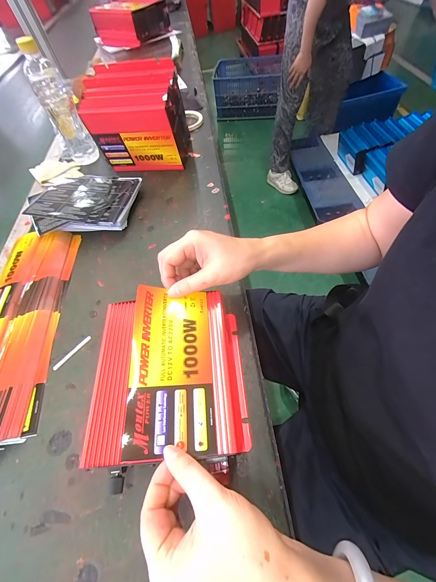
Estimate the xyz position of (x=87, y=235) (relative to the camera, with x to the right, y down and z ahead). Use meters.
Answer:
(-0.243, -0.104, 0.466)

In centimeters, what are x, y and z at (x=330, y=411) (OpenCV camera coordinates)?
(15.8, 16.8, 35.0)

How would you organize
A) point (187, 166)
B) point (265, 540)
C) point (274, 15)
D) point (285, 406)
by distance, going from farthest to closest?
point (274, 15) > point (285, 406) > point (187, 166) > point (265, 540)

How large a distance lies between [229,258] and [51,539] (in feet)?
1.104

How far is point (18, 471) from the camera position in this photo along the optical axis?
0.282 meters

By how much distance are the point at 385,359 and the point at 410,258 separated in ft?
0.299

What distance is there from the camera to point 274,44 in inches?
81.47

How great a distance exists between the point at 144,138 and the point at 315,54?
1191 mm

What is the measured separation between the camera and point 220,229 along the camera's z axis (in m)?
0.453

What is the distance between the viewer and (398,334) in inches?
8.30

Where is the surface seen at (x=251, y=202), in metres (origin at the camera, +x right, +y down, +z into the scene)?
(0.202, -0.537, 1.518)

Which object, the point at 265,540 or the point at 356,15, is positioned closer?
the point at 265,540

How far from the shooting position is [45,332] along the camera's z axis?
363 millimetres

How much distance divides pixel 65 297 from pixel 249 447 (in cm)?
34.8

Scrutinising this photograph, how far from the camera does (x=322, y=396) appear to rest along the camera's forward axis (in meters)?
0.369

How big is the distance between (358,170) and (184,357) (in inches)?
56.29

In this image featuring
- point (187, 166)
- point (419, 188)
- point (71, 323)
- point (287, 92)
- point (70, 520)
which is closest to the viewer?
point (419, 188)

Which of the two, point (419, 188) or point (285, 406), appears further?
point (285, 406)

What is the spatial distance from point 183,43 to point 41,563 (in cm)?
132.0

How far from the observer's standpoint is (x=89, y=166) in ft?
1.921

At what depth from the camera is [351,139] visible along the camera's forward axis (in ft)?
4.162

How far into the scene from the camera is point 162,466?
209mm
